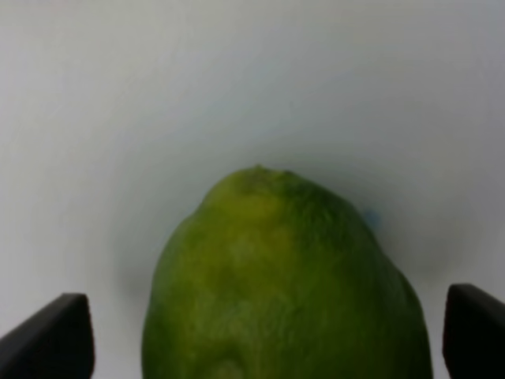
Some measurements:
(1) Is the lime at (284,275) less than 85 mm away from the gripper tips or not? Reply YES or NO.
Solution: YES
